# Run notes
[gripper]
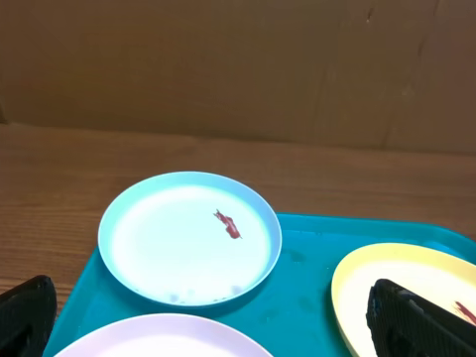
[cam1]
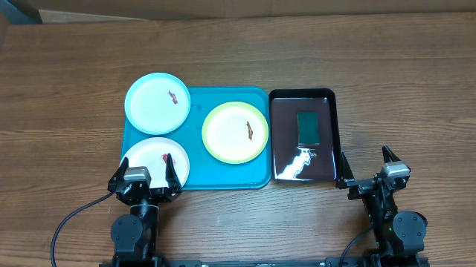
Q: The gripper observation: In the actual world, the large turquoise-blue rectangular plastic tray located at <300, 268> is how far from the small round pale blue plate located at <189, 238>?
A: 119 millimeters
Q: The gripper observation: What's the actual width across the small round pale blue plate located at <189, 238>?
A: 182 millimeters
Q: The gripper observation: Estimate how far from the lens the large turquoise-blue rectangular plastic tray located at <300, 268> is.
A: 327 millimeters
